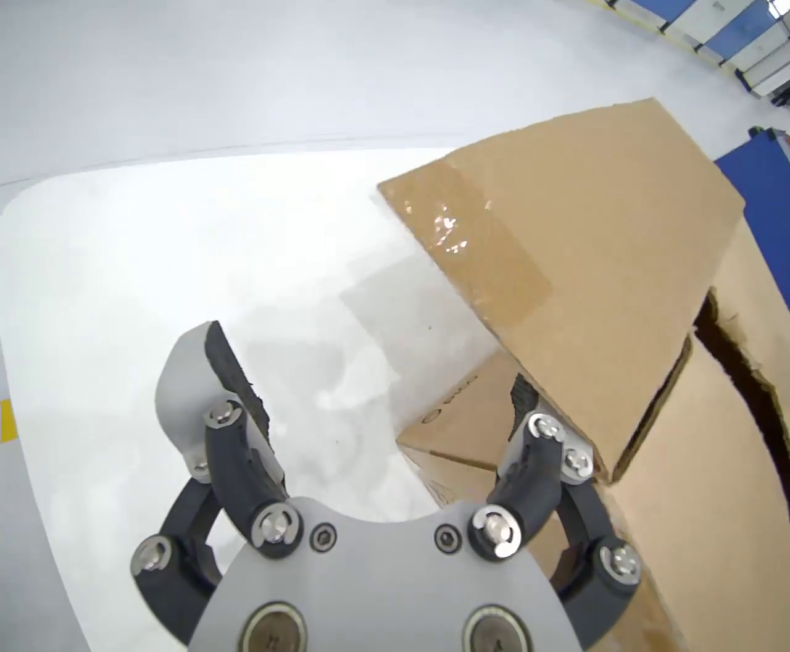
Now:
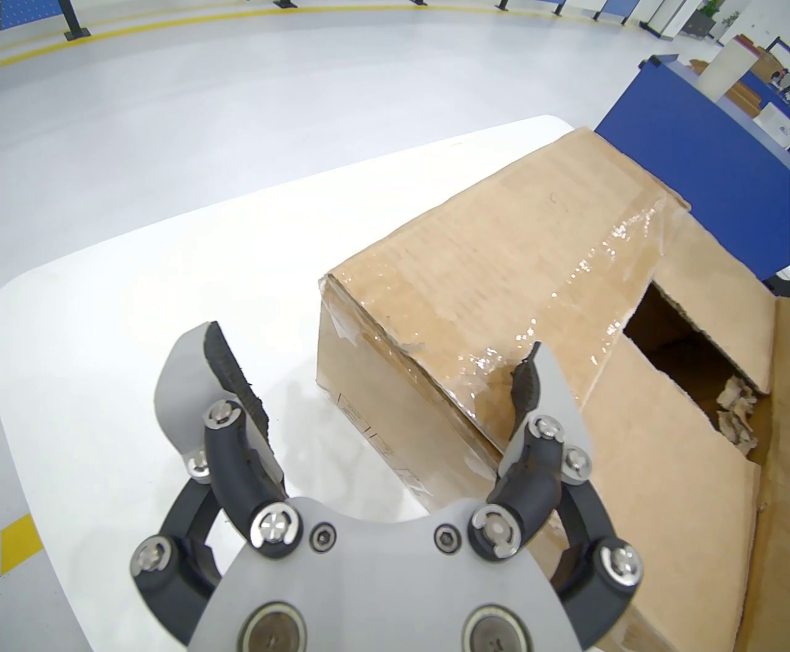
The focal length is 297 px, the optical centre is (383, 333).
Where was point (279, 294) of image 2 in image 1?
[363, 292]
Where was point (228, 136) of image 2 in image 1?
[293, 53]
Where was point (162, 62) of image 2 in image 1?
out of view
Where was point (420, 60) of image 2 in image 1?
[515, 32]
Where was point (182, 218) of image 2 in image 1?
[268, 165]
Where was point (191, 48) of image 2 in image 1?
out of view
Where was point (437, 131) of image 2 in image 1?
[513, 116]
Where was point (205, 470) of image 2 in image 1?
on the gripper
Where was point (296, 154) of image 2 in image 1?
[361, 96]
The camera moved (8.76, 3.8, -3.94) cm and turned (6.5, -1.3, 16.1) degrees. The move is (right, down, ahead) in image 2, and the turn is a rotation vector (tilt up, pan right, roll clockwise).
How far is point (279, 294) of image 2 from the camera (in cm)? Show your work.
In image 1: (363, 292)
Lens distortion: small
Without the rotation = (363, 292) rotated by (-6.5, 1.3, -16.1) degrees = (364, 332)
Disparity in x = 364 − 279 = 85 px
Pixels from centre = 364 − 383 = -19 px
Depth = (focal length × move right − pixels from centre × move ahead) ÷ disparity = (297 × 8.76 − (-19) × (-3.94)) ÷ 85 = (2601.72 − 74.86) ÷ 85 = 2526.86 ÷ 85 = 29.7 cm
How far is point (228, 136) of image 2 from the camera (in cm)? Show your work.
In image 1: (293, 53)
Lens distortion: too large to triangulate
Estimated depth ≈ 129.7 cm
